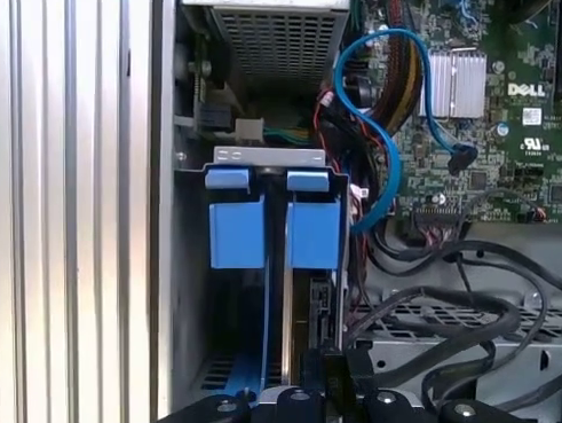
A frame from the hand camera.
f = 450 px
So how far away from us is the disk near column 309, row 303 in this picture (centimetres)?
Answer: 18.6 cm
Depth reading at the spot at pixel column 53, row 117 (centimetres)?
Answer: 34.1 cm
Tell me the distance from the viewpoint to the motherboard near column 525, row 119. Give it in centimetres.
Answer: 30.7 cm
